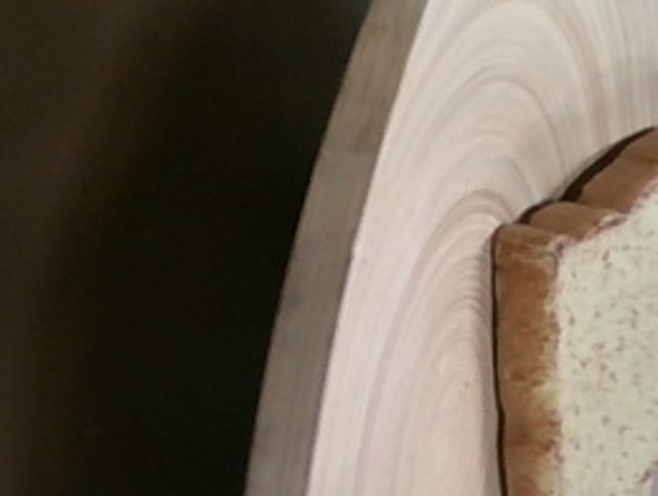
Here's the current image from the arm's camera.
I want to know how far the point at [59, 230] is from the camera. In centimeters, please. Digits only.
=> 16.1
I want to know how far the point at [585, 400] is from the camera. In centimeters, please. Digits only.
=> 27.1
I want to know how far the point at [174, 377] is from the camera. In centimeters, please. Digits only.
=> 19.1
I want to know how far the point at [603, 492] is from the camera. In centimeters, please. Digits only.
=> 29.3
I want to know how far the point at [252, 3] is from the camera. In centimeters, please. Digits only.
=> 20.3
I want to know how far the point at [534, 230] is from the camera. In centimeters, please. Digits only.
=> 25.1
